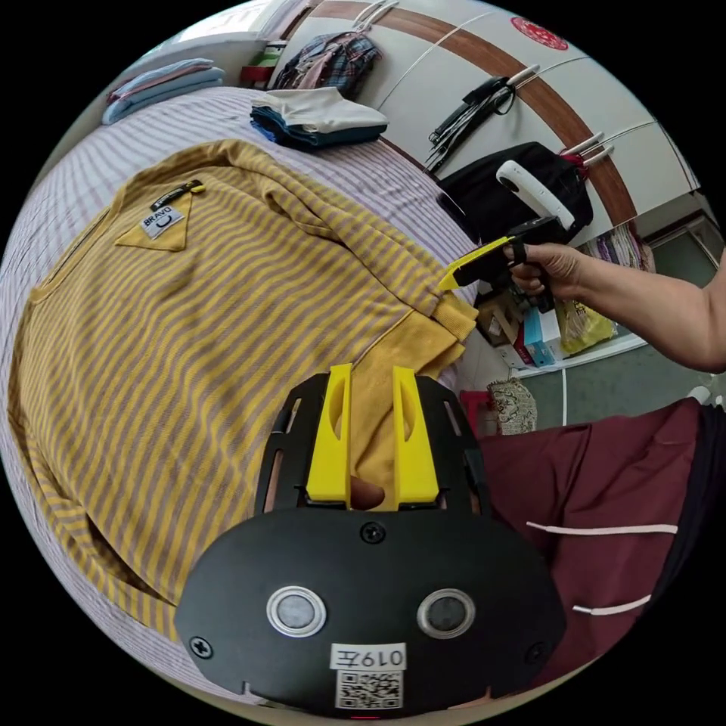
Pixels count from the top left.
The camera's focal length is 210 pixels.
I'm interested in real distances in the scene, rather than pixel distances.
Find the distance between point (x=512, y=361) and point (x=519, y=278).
About 149.9 cm.
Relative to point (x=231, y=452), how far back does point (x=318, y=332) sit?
About 5.8 cm.
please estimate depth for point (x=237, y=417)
About 15.5 cm.
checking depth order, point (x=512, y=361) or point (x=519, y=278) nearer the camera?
Point (x=519, y=278).
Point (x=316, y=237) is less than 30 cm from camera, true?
Yes.
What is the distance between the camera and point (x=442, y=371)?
About 23.9 cm.
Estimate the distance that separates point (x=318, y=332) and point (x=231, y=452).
About 13.5 cm.
